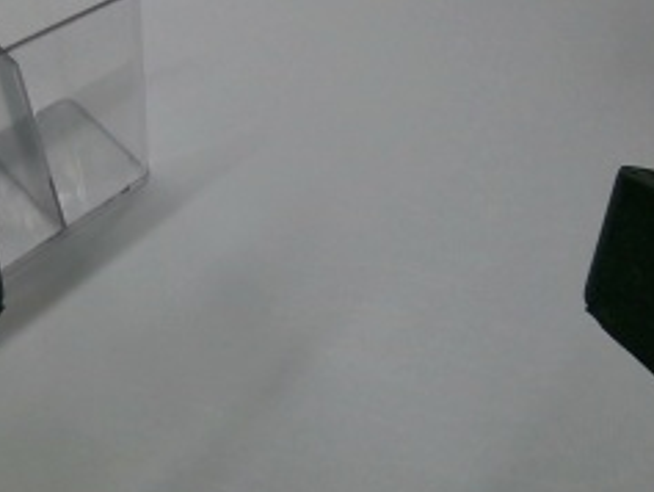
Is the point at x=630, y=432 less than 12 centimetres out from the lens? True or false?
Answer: false
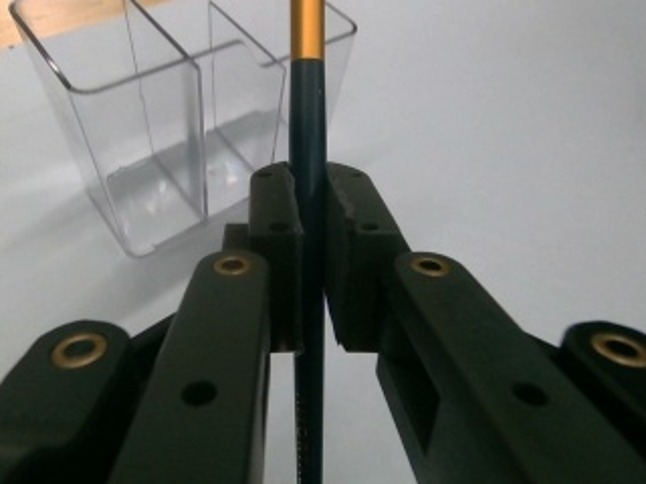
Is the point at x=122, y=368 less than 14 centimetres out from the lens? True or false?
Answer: true
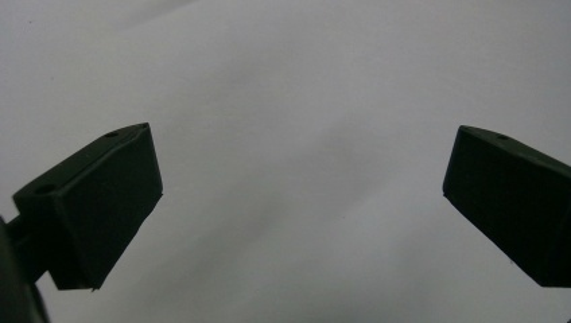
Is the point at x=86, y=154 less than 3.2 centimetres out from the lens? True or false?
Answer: false
